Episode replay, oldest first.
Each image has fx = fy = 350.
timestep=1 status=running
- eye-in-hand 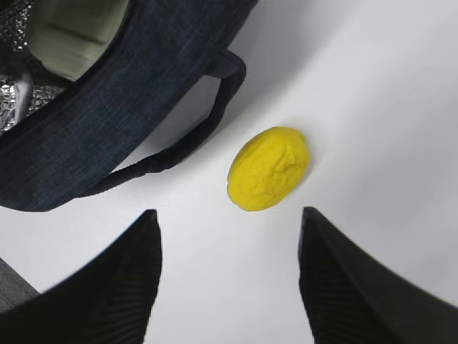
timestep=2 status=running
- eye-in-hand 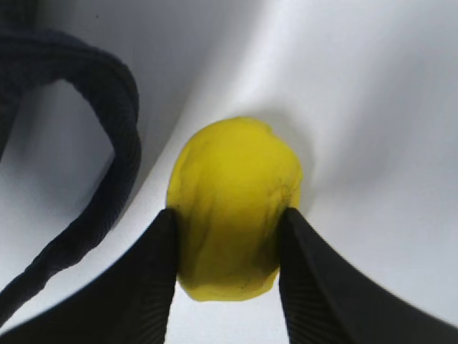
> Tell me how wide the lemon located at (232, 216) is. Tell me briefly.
Probably around 0.039 metres.
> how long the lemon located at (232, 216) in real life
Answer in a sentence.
It's 0.064 metres long.
